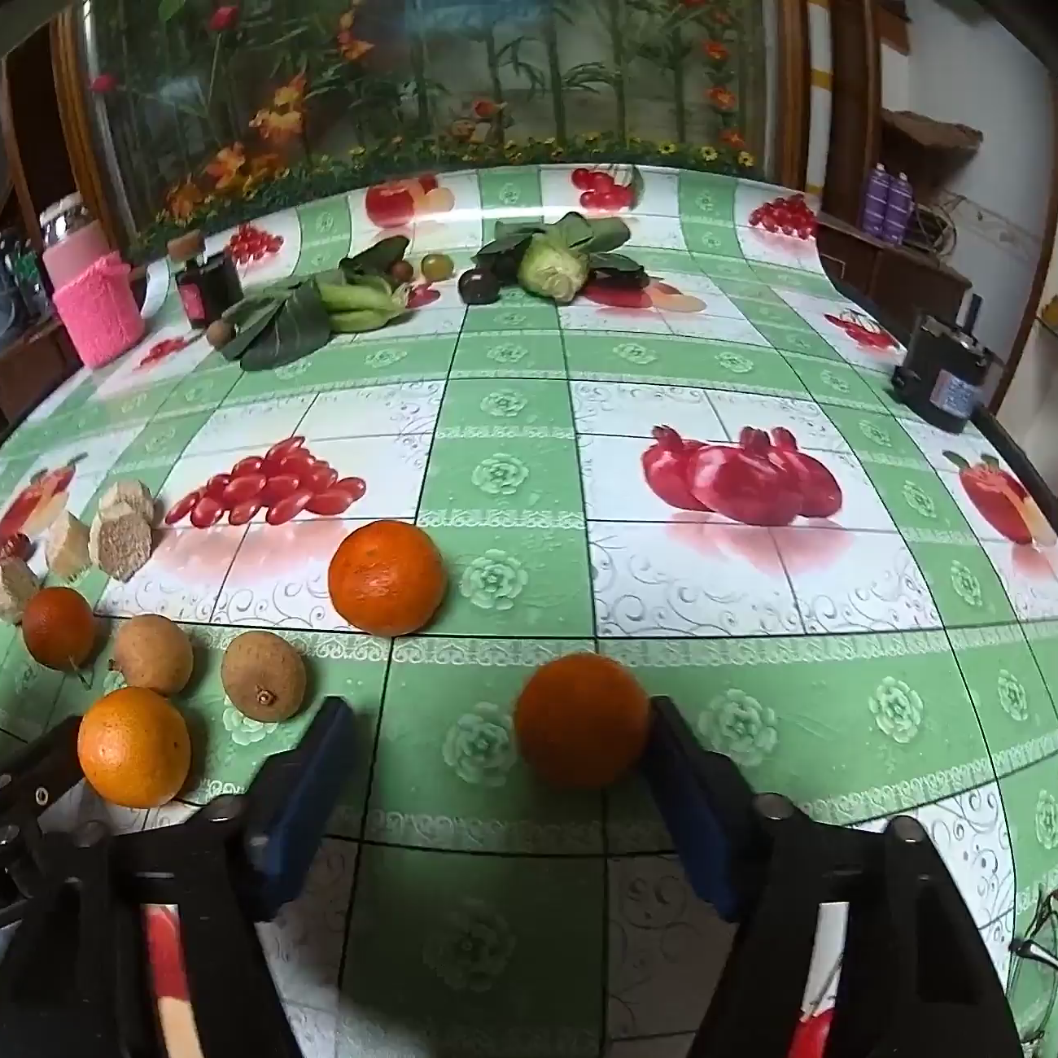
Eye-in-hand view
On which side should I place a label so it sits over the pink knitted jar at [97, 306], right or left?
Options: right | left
left
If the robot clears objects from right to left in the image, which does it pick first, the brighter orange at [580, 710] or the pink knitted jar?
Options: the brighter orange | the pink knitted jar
the brighter orange
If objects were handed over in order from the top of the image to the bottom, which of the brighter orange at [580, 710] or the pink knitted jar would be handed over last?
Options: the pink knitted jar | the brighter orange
the brighter orange
